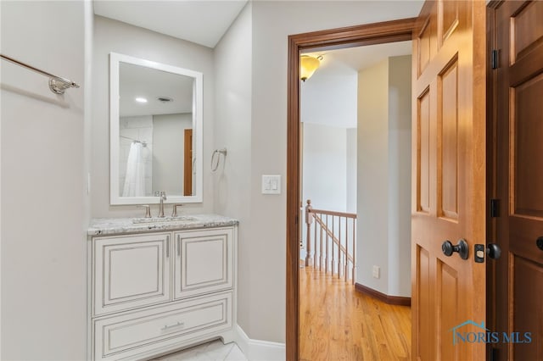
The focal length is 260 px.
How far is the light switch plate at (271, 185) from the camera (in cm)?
173.1
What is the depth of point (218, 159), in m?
2.319
